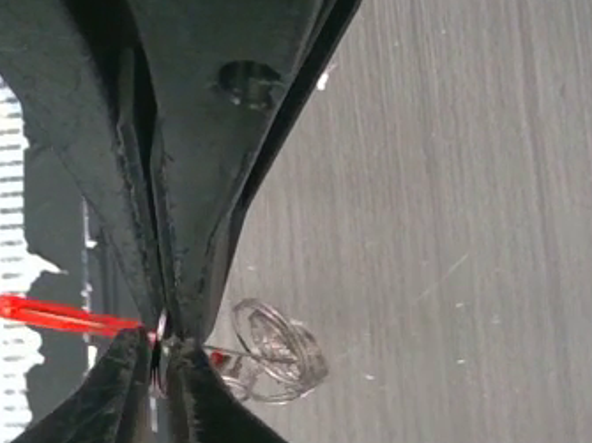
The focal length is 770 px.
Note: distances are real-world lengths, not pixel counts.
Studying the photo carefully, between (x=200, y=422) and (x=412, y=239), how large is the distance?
0.413 metres

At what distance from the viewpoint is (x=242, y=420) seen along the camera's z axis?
0.095m

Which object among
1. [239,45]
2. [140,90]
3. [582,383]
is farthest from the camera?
[582,383]

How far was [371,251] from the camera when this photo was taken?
49.7 cm

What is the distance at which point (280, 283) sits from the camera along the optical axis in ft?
1.618

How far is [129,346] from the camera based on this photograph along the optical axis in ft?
0.412

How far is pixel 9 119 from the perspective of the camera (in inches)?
19.72

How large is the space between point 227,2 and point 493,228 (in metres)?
0.444

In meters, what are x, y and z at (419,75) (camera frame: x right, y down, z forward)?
(0.076, -0.093, 0.511)

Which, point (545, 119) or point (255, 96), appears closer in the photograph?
point (255, 96)

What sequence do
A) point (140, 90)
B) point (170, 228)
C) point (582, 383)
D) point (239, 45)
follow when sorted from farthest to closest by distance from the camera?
point (582, 383)
point (170, 228)
point (140, 90)
point (239, 45)

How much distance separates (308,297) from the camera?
492 mm

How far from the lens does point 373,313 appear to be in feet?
1.613

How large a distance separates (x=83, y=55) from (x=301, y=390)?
41.8 cm

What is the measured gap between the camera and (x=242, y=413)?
0.098 meters

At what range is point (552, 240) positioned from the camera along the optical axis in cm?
49.9

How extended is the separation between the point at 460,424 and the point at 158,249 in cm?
39.3

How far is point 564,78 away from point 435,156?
0.092m

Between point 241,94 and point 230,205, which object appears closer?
point 241,94

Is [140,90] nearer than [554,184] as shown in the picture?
Yes

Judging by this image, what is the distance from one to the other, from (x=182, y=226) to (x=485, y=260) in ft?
1.304

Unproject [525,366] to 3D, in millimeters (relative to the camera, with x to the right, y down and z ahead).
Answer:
(137, 89, 489)

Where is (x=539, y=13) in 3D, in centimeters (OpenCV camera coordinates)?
(15.0, -13.1, 51.7)
